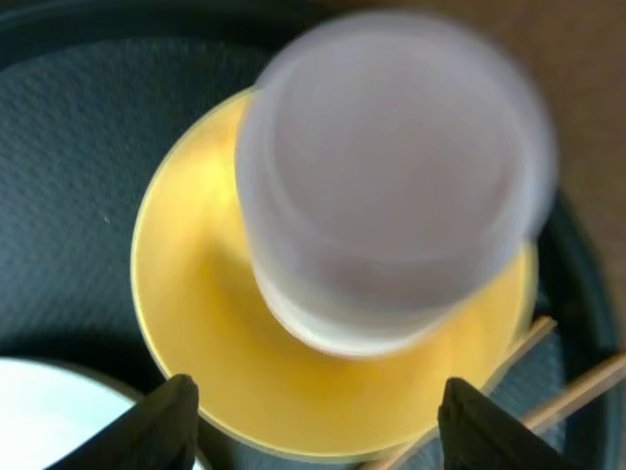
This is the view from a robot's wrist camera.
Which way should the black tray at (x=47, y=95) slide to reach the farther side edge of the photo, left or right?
Right
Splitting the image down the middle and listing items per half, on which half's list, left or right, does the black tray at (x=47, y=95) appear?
Left
